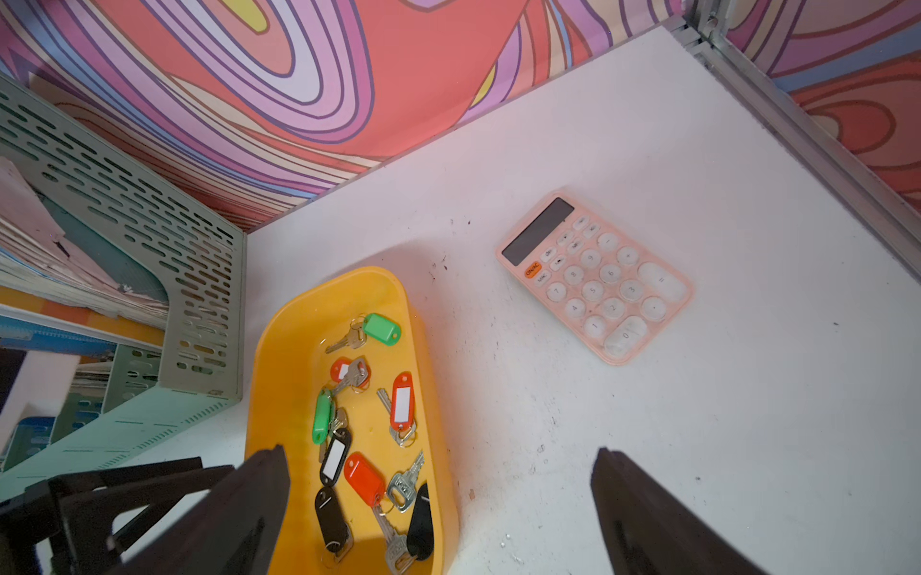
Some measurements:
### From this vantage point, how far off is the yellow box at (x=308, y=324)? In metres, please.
0.359

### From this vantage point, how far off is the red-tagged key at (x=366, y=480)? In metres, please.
0.289

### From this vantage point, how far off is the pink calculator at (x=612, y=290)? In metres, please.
0.266

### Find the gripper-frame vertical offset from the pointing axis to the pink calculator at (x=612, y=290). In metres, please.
down: 0.033

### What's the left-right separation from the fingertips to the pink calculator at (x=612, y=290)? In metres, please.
right: 0.137

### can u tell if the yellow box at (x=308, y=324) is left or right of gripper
left

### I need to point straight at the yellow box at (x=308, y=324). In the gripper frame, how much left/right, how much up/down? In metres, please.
left: 0.154, down: 0.107

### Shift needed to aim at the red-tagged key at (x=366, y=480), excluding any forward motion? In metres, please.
left: 0.072, down: 0.186

